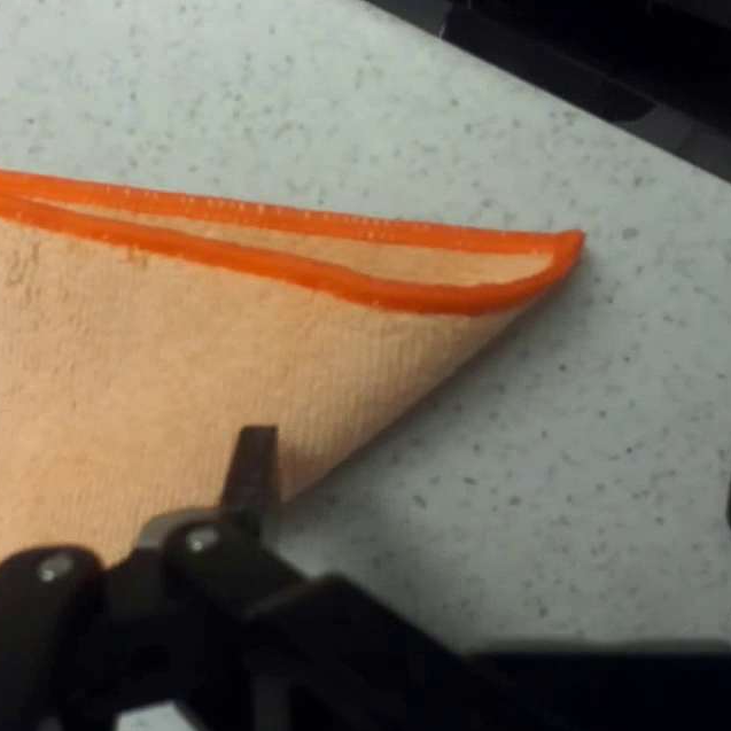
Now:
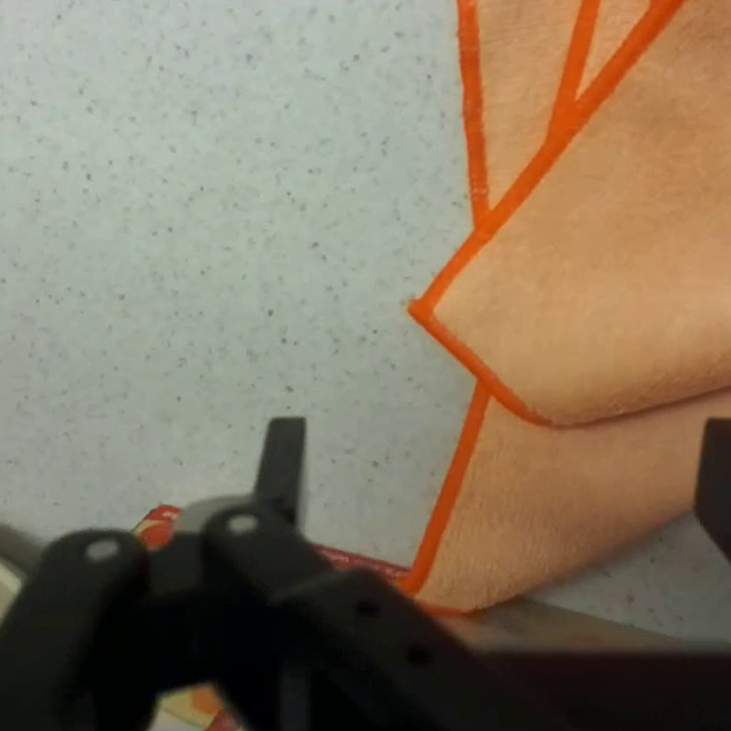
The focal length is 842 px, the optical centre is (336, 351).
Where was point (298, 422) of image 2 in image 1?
on the gripper
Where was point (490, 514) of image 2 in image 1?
out of view
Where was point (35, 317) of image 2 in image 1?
out of view
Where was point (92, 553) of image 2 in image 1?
on the gripper
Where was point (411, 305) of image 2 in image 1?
out of view
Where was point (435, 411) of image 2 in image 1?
out of view
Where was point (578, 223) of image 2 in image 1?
out of view
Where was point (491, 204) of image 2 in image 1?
out of view
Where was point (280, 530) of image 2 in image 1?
on the gripper
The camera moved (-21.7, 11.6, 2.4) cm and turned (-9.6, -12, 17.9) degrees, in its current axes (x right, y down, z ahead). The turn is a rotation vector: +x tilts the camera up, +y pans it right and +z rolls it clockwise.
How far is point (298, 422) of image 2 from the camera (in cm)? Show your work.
Same point in image 1: it moves with the camera, so can't triangulate
Depth ≈ 15.3 cm
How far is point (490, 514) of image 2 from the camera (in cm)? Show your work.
Same point in image 1: out of view, so can't triangulate
Depth ≈ 28.2 cm
